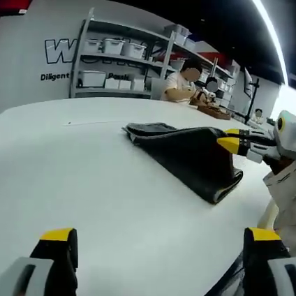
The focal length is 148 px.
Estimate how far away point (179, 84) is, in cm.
147.3
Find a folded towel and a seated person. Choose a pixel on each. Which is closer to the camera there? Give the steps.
Folded towel: pixel (188, 160), depth ~ 34.0 cm
Seated person: pixel (179, 85), depth ~ 146.6 cm
Depths: 34.0 < 146.6
Answer: folded towel
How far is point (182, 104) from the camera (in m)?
1.51
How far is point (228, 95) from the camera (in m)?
4.39
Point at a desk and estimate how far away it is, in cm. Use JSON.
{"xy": [72, 172], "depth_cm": 25.7}
